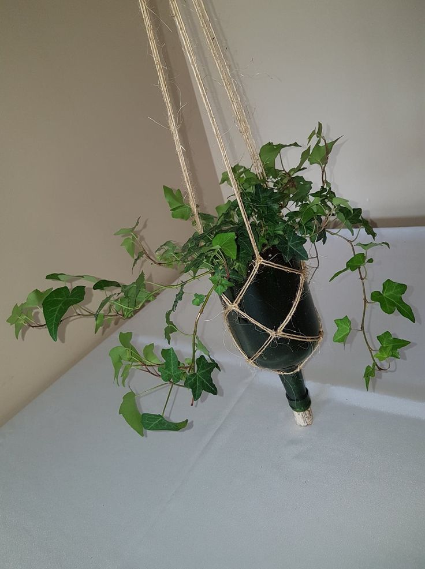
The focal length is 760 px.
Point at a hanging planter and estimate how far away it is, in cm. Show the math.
Location: (277, 325)
Endpoints: (265, 251), (301, 424)
Span in the image = sqrt((301 - 265)^2 + (424 - 251)^2) = 177 px
Real span: about 18.2 cm
Depth = focal length * real span / span in the image = 760 * 18.2 / 177 = 78.1 cm
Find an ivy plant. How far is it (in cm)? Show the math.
Location: (223, 267)
Endpoints: (15, 333), (362, 215)
Span in the image = sqrt((362 - 15)^2 + (333 - 215)^2) = 367 px
Real span: about 37.9 cm
Depth = focal length * real span / span in the image = 760 * 37.9 / 367 = 78.5 cm
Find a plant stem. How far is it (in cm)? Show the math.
Location: (364, 300)
Endpoints: (348, 239), (380, 370)
Span in the image = sqrt((380 - 348)^2 + (370 - 239)^2) = 135 px
Real span: about 14.4 cm
Depth = focal length * real span / span in the image = 760 * 14.4 / 135 = 81.1 cm
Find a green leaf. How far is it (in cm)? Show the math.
Location: (60, 306)
Endpoints: (47, 326), (76, 286)
Span in the image = sqrt((76 - 47)^2 + (326 - 286)^2) = 49 px
Real span: about 4.8 cm
Depth = focal length * real span / span in the image = 760 * 4.8 / 49 = 74.4 cm
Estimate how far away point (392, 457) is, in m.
0.80
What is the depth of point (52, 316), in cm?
73.7
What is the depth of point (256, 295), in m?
0.76
